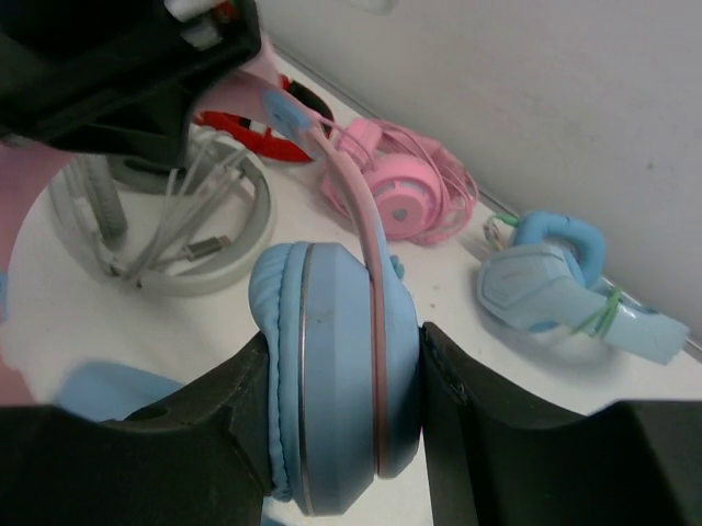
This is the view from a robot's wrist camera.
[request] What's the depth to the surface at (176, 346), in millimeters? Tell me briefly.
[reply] In this image, the depth of the surface at (176, 346) is roughly 386 mm.
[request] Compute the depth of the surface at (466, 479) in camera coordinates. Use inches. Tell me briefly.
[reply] The camera sees the surface at (466, 479) at a depth of 3.1 in.
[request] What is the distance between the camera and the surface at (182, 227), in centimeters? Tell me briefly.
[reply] Looking through the camera, the surface at (182, 227) is about 45.9 cm away.
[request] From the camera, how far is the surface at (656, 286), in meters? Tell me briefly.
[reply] The surface at (656, 286) appears at a camera distance of 0.597 m.
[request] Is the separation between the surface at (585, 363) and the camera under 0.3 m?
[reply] No.
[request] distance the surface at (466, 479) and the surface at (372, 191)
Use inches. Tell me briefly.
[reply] Measured in 3D, the distance from the surface at (466, 479) to the surface at (372, 191) is 15.7 in.
